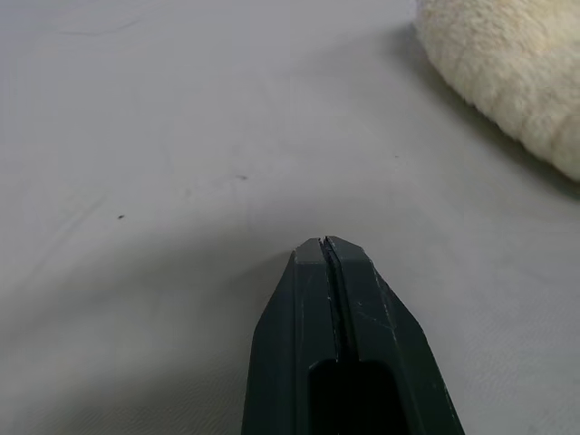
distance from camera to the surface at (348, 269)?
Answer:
Roughly 7.3 centimeters from the viewpoint.
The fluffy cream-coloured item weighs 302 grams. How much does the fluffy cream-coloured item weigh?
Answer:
It weighs 302 grams.
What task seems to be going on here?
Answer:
The gripper is over a pale surface near a fluffy cream item, perhaps about to handle it, but the exact task isn't clear.
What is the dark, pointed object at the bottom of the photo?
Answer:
The gripper's jaws
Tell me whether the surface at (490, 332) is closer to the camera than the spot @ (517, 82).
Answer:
yes
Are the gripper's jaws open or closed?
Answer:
The gripper's jaws look closed, with their tips together.
